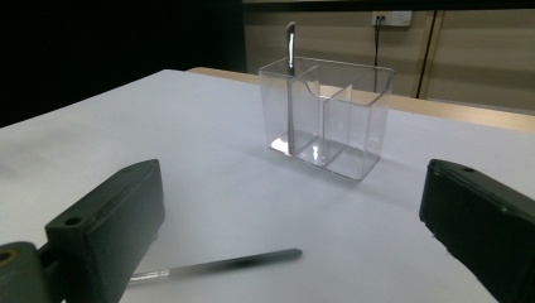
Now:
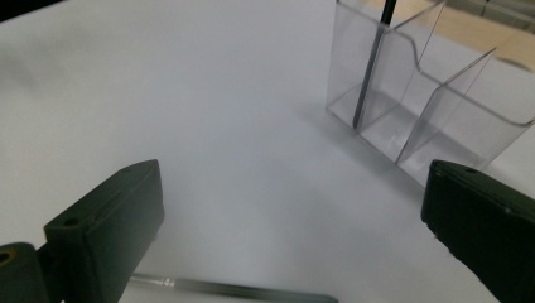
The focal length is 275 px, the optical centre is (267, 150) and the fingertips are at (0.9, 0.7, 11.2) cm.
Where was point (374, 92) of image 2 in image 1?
[297, 131]
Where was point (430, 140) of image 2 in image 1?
[342, 151]
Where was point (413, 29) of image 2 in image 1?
[306, 78]
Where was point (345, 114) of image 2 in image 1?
[281, 147]
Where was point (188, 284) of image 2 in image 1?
[183, 269]
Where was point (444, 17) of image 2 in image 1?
[323, 73]
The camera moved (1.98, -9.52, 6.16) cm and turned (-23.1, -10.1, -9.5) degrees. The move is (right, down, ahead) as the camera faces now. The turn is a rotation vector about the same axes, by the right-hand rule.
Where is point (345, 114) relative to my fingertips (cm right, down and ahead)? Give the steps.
Same point in image 1: (281, 147)
Lens distortion: small
Corrected for the turn = (281, 147) rotated by (23.1, 10.1, 9.5) degrees = (345, 35)
Parallax in y = 35 - 114 = -79 px
Pixels from centre = 35 - 150 = -115 px
Depth = (focal length · move down - pixels from centre · move ahead) / parallax = (275 · (-9.52) - (-115) · 6.16) / (-79) = (-2618 - (-708.4)) / (-79) = -1909.6 / (-79) = 24.2 cm
Right of the camera = (x - centre x) · depth / focal length = (345 - 267) · 24.2 / 275 = 6.9 cm
Down from the camera = (y - centre y) · depth / focal length = (114 - 150) · 24.2 / 275 = -3.2 cm
Offset = (right, down, depth) - fingertips = (6.9, -3.2, 24.2) - (0.9, 0.7, 11.2) = (6.0, -3.9, 13.0) cm
If I closed now, would that point be between the fingertips? no
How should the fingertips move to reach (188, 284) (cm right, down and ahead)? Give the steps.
Same point in image 1: (183, 269)
Lens distortion: small
Corrected for the turn = (183, 269) rotated by (23.1, 10.1, 9.5) degrees = (231, 140)
Parallax in y = 140 - 284 = -144 px
Pixels from centre = 140 - 150 = -10 px
Depth = (focal length · move down - pixels from centre · move ahead) / parallax = (275 · (-9.52) - (-10) · 6.16) / (-144) = (-2618 - (-61.6)) / (-144) = -2556.4 / (-144) = 17.8 cm
Right of the camera = (x - centre x) · depth / focal length = (188 - 267) · 17.8 / 275 = -5.1 cm
Down from the camera = (y - centre y) · depth / focal length = (284 - 150) · 17.8 / 275 = 8.7 cm
Offset = (right, down, depth) - fingertips = (-5.1, 8.7, 17.8) - (0.9, 0.7, 11.2) = (-6.0, 8.0, 6.6) cm
If I closed now, would that point be between the fingertips? no
